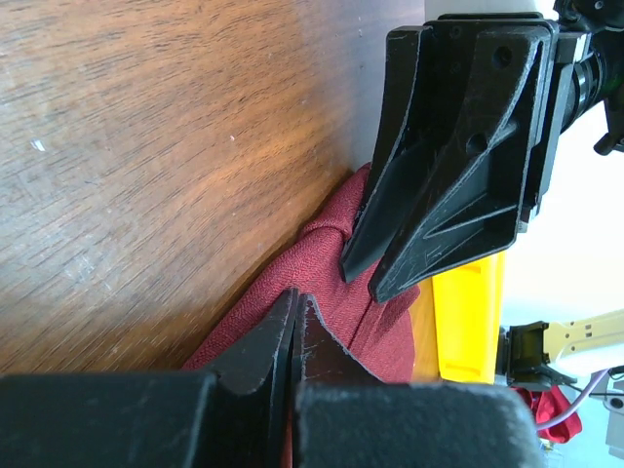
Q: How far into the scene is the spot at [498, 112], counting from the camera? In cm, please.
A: It's 14.4 centimeters away.
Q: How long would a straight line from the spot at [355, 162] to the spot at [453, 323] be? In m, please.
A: Roughly 0.286 meters in a straight line.
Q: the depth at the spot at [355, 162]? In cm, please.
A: 21.3 centimeters from the camera.
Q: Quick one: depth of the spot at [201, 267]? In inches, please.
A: Close to 4.5 inches.
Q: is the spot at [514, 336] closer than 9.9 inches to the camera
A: no
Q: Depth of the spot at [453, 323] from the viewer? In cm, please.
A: Looks like 42.6 centimeters.
